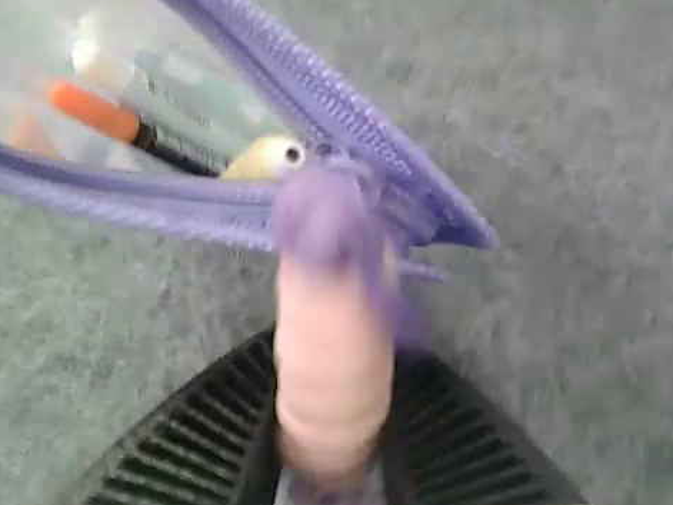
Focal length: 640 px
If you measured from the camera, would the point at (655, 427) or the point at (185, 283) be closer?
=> It's the point at (655, 427).
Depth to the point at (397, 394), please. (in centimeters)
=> Roughly 11.2 centimeters from the viewpoint.
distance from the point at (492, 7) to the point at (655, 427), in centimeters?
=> ~22.4 centimeters
